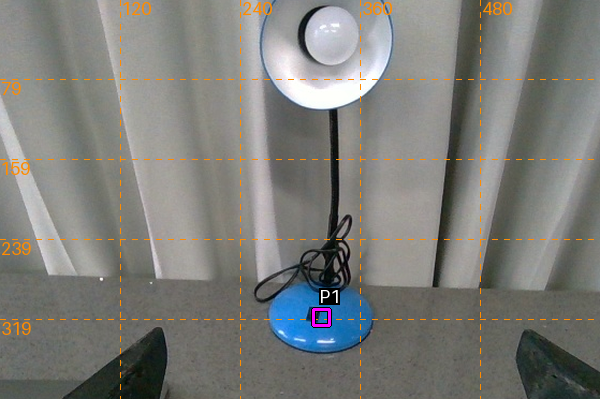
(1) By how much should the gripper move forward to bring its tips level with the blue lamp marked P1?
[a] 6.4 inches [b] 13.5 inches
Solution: b
